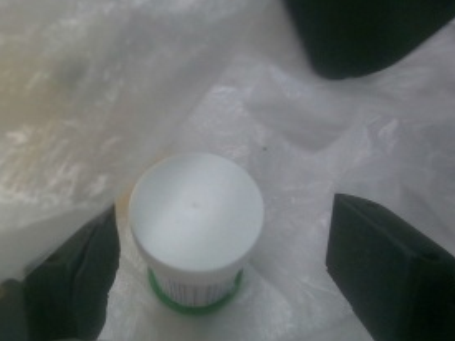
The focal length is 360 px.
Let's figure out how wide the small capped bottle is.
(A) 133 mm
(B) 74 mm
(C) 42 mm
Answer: C
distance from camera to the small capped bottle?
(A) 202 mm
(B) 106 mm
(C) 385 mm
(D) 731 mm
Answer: B
